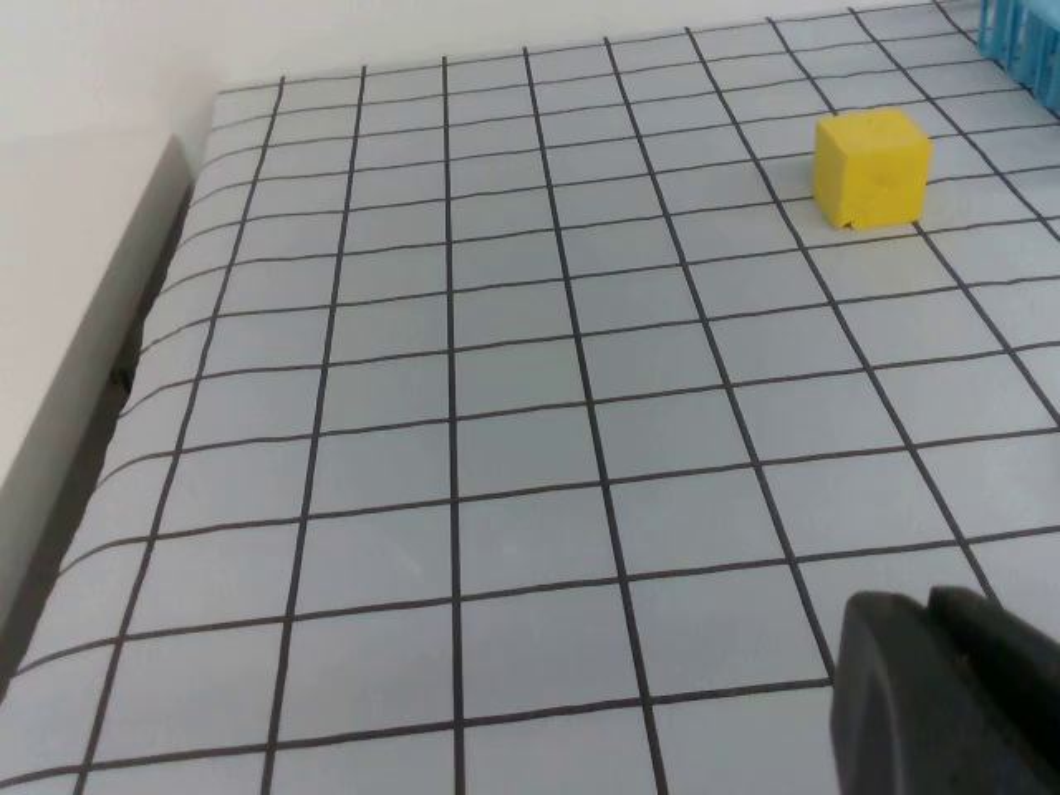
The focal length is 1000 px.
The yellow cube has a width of 5 cm.
